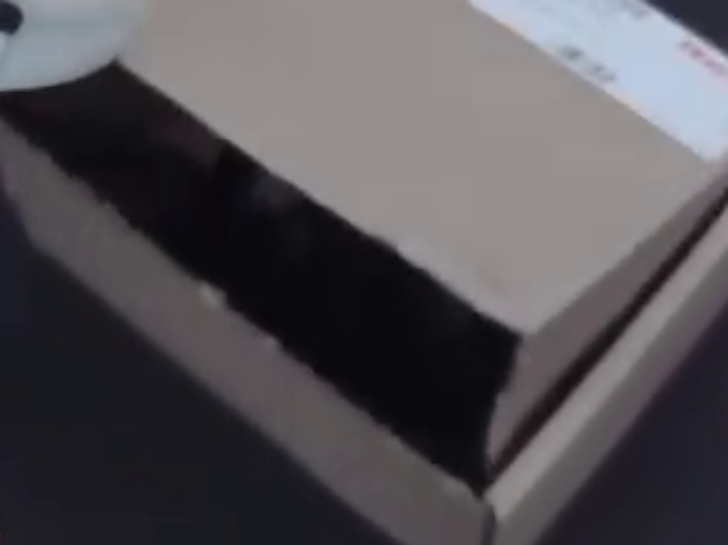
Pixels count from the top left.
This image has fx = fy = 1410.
closest between point column 693, row 391 and the cardboard box located at column 399, row 201: cardboard box located at column 399, row 201
line length the cardboard box located at column 399, row 201 to point column 693, row 391 (centimeters): 14.6
estimated depth of point column 437, row 224 (centimeters): 28.4
